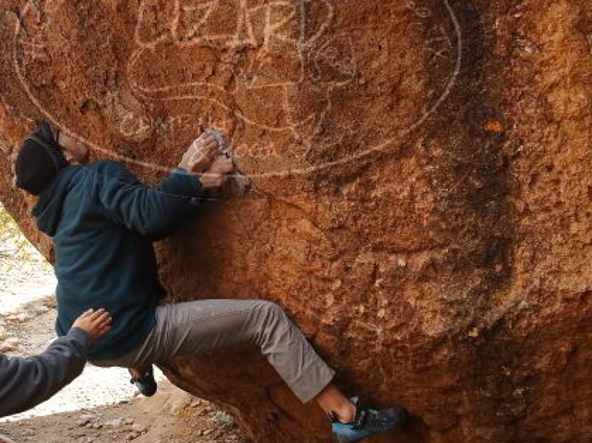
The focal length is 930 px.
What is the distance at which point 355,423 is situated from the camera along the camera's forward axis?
133 inches

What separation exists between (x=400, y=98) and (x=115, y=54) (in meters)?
1.13

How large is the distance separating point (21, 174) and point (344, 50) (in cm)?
129

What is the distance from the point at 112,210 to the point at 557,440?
5.80 ft

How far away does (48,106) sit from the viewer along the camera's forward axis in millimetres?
3704

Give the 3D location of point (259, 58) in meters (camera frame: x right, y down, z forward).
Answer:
(-0.13, -0.56, 3.19)

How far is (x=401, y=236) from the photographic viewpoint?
3.17 meters

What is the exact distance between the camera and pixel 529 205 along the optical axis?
300 cm

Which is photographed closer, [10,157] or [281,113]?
[281,113]

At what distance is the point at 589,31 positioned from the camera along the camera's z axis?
110 inches

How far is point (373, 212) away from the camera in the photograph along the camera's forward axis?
3.18m

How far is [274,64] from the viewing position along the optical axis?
3161 millimetres

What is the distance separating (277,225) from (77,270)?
738 mm

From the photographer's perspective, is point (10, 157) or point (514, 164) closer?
point (514, 164)

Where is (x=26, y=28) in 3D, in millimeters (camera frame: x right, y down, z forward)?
(-1062, -759, 3587)

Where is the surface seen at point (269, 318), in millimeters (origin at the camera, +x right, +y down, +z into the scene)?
(-100, 353, 3409)

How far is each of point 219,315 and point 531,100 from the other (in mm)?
1314

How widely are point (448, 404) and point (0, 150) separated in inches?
89.4

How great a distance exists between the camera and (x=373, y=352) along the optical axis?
132 inches

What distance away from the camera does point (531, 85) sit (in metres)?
2.90
